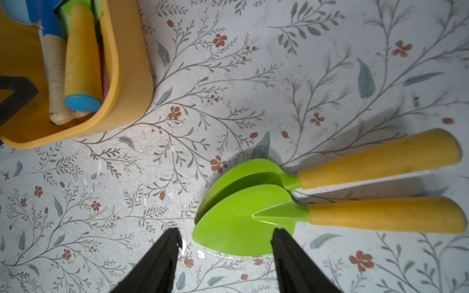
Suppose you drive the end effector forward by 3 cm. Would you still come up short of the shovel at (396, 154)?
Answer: Yes
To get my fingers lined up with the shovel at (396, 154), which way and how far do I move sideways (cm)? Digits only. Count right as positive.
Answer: 12.7
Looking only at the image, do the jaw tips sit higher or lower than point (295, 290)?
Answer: Higher
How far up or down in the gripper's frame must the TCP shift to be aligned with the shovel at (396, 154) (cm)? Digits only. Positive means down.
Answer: -2.6
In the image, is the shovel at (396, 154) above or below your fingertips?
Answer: Above
